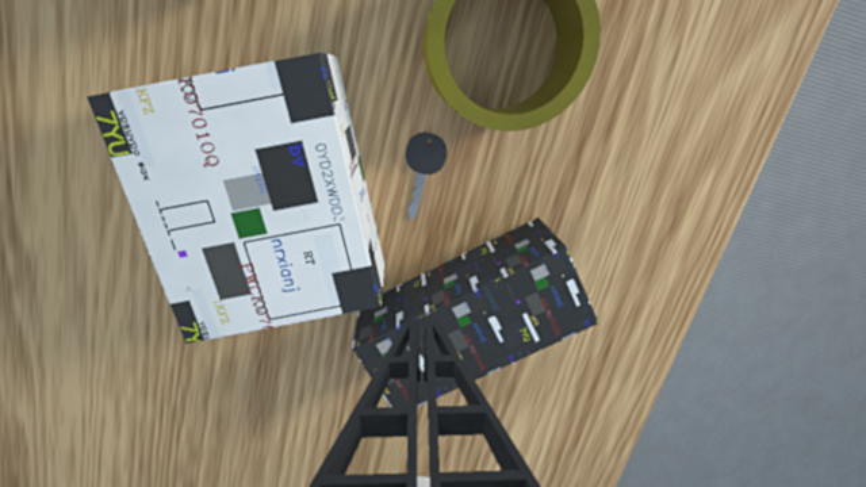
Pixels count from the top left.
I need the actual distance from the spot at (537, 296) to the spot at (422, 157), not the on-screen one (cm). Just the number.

12

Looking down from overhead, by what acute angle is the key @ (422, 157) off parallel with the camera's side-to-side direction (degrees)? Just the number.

76

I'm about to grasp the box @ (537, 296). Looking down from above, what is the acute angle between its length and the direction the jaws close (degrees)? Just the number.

26

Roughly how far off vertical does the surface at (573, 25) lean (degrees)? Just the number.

0

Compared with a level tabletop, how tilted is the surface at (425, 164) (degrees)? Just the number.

0

